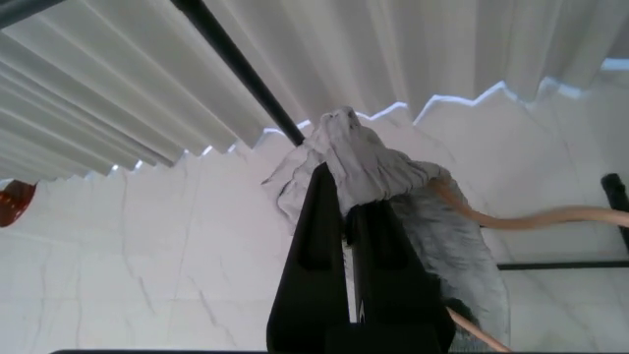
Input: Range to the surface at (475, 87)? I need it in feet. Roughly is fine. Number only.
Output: 4
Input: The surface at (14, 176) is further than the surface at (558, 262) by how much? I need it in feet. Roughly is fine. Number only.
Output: 3
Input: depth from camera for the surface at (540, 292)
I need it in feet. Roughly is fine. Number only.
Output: 3
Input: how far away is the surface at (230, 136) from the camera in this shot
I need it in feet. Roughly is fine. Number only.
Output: 5
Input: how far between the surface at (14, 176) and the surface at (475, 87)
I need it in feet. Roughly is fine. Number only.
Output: 8
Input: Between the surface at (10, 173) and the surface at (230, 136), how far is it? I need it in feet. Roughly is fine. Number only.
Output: 5
